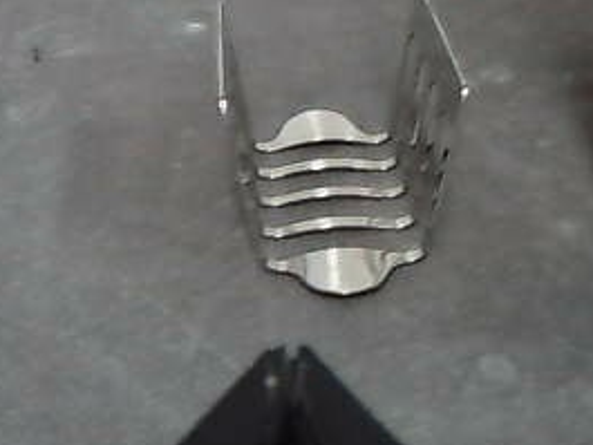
Looking at the spot at [146, 88] and the spot at [139, 287], the one further back is the spot at [146, 88].
Relative to the camera, the rack at [334, 168] sits at a depth of 385 millimeters.
The picture puts the spot at [189, 162] at a depth of 394 millimeters.
Between the spot at [504, 323] and the spot at [25, 220], the one lying at greater depth is the spot at [25, 220].
Looking through the camera, the spot at [159, 417] is about 286 millimeters away.
The picture puts the spot at [363, 318] at a depth of 315 millimeters.
